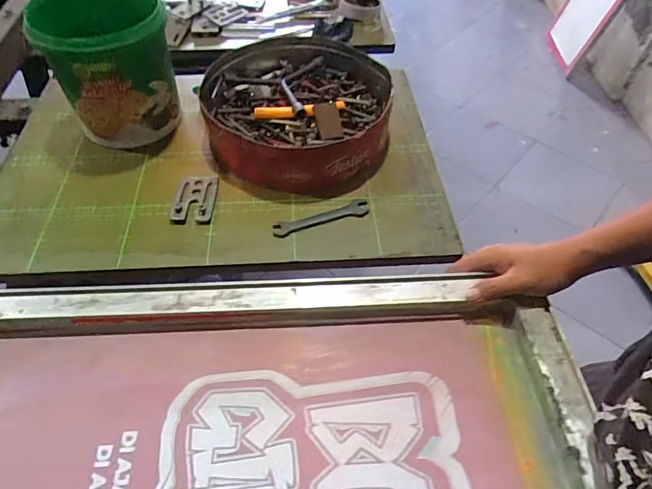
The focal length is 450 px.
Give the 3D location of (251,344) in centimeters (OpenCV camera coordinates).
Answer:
(-7.6, 10.1, 45.2)

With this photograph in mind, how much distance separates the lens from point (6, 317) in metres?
0.44

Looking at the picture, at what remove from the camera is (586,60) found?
2206mm

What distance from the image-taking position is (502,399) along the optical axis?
0.43m

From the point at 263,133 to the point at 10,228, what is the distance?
340 millimetres

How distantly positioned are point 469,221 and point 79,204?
1480 millimetres

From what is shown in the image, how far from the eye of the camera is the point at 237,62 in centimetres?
69.9

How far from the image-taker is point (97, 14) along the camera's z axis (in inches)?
22.07

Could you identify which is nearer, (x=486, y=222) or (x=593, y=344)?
(x=593, y=344)

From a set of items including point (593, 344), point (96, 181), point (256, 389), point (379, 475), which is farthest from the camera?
point (593, 344)

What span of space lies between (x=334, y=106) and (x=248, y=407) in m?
0.43

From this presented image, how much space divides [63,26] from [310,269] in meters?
0.43

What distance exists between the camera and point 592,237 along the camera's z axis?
45.5 centimetres

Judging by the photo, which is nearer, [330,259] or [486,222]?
[330,259]

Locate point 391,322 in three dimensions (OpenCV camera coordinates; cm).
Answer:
(6.9, 8.1, 47.4)

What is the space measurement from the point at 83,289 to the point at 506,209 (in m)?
1.71

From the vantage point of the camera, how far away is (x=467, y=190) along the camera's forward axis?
1817 millimetres

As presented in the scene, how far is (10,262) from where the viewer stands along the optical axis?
0.51m

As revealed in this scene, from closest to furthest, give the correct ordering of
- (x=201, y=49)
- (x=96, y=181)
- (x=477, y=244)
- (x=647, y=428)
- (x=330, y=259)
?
1. (x=647, y=428)
2. (x=330, y=259)
3. (x=96, y=181)
4. (x=201, y=49)
5. (x=477, y=244)

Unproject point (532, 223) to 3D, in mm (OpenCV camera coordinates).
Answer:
(857, -85, 1890)

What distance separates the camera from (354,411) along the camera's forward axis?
41.7 centimetres

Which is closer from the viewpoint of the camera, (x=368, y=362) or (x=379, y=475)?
(x=379, y=475)

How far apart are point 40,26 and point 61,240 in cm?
26.6
